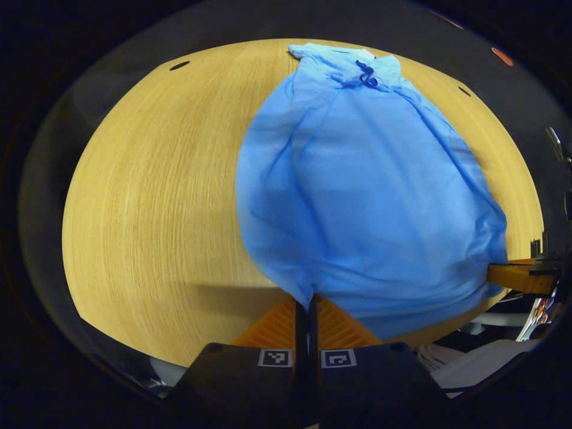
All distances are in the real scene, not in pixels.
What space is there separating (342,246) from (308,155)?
99 mm

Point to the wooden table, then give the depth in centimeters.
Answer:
[152, 196], 16.9 centimeters

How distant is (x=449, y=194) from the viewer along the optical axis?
156 mm

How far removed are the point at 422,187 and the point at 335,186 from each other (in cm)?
9.8

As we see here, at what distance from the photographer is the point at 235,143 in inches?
7.23

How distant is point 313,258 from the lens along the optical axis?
14.6 cm

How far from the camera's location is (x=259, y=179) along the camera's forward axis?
0.17 meters

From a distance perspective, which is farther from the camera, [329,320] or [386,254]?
[386,254]

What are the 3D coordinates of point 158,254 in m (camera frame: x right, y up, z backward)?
(-0.127, -0.043, -0.153)

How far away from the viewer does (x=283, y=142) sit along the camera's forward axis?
0.17 meters

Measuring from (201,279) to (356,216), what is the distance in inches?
5.84

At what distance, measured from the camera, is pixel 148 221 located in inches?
6.35

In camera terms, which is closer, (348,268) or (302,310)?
(302,310)

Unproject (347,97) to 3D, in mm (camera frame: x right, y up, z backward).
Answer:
(75, 175, -195)

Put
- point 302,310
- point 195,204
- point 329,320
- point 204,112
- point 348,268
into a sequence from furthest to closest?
point 204,112, point 195,204, point 348,268, point 302,310, point 329,320

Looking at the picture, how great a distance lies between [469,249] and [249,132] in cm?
28.8

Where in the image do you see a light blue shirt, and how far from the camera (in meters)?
(367, 196), 0.159 meters

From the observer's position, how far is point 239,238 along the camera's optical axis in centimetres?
15.7

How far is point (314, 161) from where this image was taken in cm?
17.0
